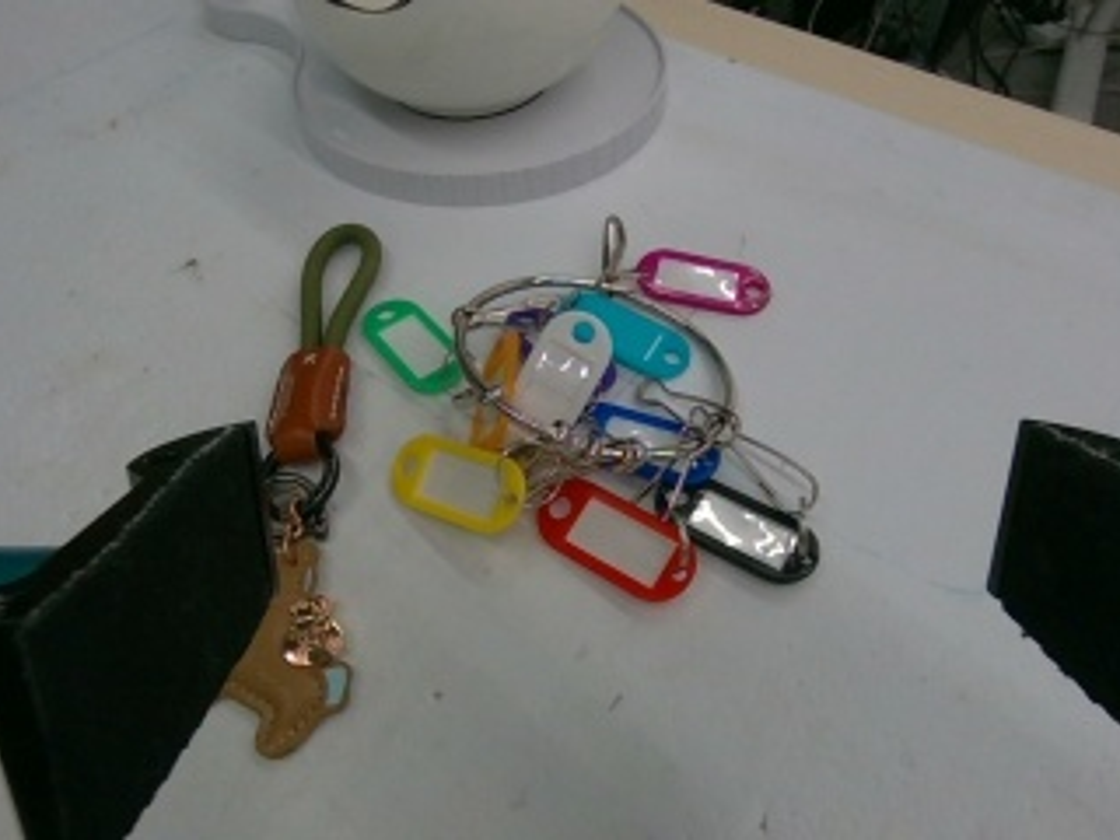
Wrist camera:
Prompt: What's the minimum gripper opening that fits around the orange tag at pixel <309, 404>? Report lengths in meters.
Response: Roughly 0.022 m

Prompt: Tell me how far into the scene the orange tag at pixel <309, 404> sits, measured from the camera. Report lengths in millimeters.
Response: Roughly 232 mm

